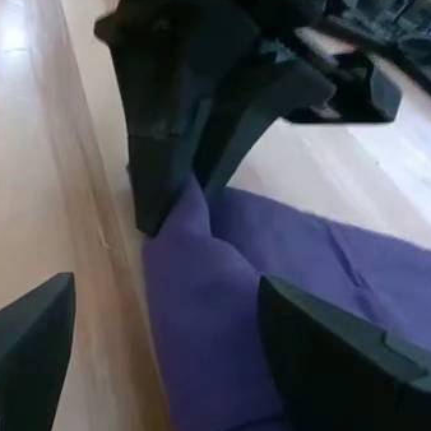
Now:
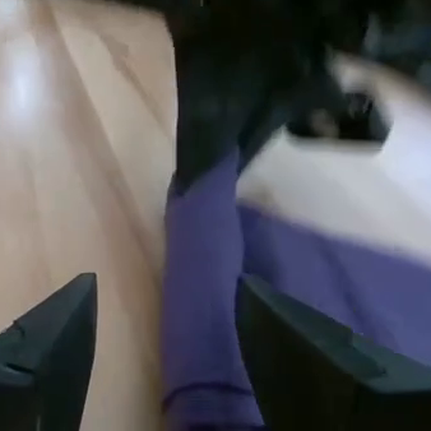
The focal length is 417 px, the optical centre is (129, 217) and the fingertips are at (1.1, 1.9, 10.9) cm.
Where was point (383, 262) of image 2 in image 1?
[384, 247]
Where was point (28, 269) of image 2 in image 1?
out of view
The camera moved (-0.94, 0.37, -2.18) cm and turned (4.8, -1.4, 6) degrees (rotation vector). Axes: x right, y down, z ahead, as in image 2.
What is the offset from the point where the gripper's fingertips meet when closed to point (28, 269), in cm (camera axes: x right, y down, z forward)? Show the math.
Match in image 1: out of view, so can't triangulate
Depth by eye ~ 15.1 cm
Right of the camera = (x - centre x) * depth / focal length = (28 - 129) * 15.1 / 417 = -3.7 cm
Down from the camera = (y - centre y) * depth / focal length = (269 - 217) * 15.1 / 417 = 1.9 cm
Offset = (right, down, depth) - fingertips = (-3.7, 1.9, 15.1) - (1.1, 1.9, 10.9) = (-4.8, 0.0, 4.2) cm
Between the fingers? no
